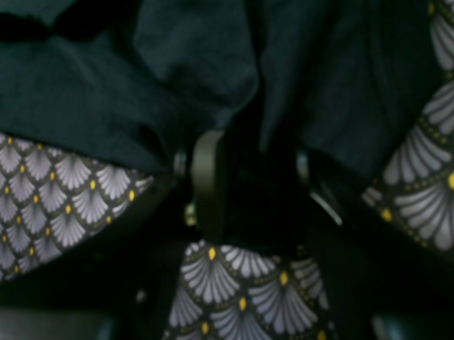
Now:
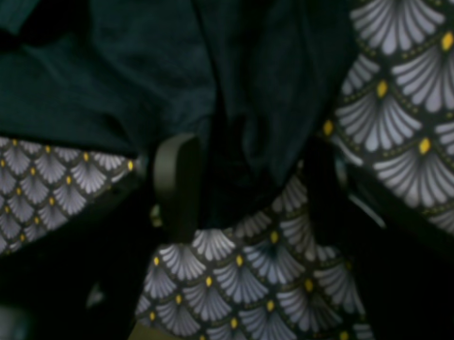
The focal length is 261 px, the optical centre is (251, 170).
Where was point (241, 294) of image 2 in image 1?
out of view
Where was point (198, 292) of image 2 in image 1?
out of view
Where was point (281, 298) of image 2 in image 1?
out of view
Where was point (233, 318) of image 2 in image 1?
out of view
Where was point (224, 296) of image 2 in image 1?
out of view
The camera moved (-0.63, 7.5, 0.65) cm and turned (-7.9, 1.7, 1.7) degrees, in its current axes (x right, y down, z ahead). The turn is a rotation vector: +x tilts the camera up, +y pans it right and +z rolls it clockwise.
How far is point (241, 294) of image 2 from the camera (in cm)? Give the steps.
Same point in image 1: out of view, so can't triangulate
Depth ≈ 14.6 cm
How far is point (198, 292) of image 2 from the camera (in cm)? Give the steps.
Same point in image 1: out of view, so can't triangulate
Depth ≈ 15.6 cm
